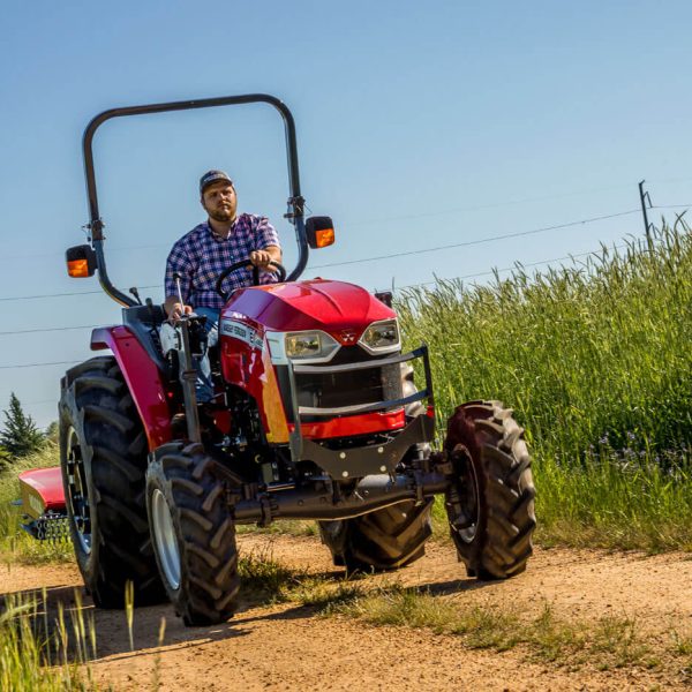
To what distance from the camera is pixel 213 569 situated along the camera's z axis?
226 inches

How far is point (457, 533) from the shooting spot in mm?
6477

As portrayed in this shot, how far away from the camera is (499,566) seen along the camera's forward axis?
6.25m

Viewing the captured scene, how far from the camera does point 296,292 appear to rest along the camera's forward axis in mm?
6293

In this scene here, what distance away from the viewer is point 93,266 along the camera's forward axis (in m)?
7.30

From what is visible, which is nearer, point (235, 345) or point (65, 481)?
point (235, 345)

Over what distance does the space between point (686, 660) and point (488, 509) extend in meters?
1.84

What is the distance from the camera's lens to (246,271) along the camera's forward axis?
7.21m

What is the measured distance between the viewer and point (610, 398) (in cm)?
879

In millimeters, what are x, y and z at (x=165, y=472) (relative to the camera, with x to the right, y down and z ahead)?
(-843, 590, 5957)

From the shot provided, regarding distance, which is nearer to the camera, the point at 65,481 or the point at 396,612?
the point at 396,612

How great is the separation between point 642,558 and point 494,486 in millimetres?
1123

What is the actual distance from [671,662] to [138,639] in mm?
2740

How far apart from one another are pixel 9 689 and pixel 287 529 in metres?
6.07

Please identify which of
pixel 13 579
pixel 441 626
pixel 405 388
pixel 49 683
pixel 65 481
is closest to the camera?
pixel 49 683

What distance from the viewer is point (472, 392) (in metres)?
10.4

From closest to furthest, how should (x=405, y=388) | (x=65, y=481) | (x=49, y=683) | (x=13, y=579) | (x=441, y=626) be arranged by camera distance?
(x=49, y=683) → (x=441, y=626) → (x=405, y=388) → (x=65, y=481) → (x=13, y=579)

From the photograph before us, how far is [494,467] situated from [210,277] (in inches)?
81.8

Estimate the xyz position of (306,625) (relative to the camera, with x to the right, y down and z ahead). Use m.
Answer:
(-0.18, 1.29, 5.88)

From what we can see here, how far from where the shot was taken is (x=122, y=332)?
7215 mm

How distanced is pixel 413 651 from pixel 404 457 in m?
1.59

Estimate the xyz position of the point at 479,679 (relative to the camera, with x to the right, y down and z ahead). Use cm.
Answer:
(47, 117, 449)

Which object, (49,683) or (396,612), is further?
(396,612)
